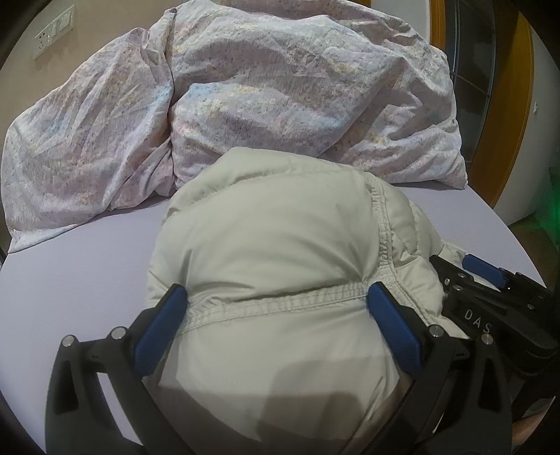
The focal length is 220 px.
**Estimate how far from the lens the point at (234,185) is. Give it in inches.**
4.7 in.

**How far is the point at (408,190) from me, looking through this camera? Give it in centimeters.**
32.2 cm.

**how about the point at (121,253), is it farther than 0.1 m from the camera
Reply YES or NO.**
YES.

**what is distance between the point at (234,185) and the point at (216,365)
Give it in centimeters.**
9.4 cm.

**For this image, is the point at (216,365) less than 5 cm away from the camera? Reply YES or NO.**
NO.

